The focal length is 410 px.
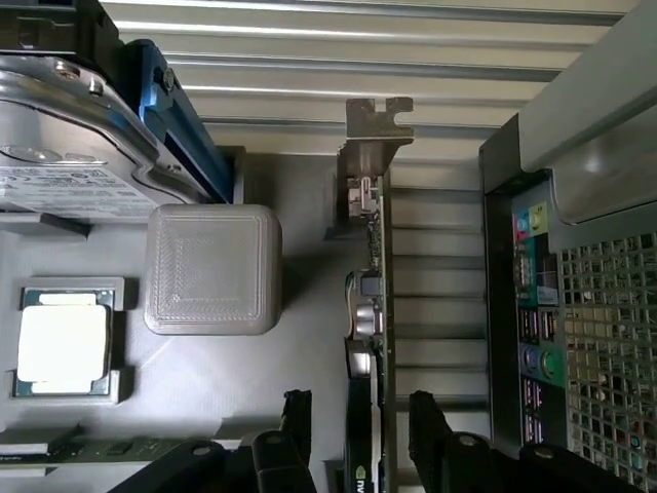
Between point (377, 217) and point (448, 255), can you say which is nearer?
point (377, 217)

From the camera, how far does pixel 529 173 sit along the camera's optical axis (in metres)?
0.19

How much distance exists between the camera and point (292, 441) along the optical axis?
0.09m

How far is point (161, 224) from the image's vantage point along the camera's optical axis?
0.09 metres

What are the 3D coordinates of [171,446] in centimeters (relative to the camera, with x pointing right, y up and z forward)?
(-8.0, -10.0, 20.5)

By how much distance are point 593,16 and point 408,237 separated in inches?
7.59

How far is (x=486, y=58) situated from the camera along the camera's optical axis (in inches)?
10.00

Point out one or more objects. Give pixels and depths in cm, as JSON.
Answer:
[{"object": "memory stick", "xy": [83, 450], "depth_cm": 19.7}, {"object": "grey parts tray", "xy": [299, 227], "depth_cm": 23.0}, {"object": "processor", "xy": [65, 344], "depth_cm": 20.2}, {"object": "grey square block", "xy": [214, 269], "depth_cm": 8.5}, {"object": "gpu", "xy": [372, 309], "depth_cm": 15.4}, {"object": "silver hard drive", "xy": [72, 154], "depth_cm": 11.9}]

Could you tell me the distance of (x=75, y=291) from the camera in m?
0.21

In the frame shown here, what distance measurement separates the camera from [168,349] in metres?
0.22

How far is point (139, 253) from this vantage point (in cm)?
22.4

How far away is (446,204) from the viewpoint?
24.1 centimetres

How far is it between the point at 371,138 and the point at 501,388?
165mm

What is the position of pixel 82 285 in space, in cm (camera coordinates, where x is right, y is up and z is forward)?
(-12.9, -1.8, 21.1)

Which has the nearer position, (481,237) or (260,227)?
(260,227)

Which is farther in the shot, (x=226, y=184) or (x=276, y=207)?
(x=276, y=207)

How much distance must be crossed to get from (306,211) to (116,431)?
15.7 cm

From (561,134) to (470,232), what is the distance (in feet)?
0.29
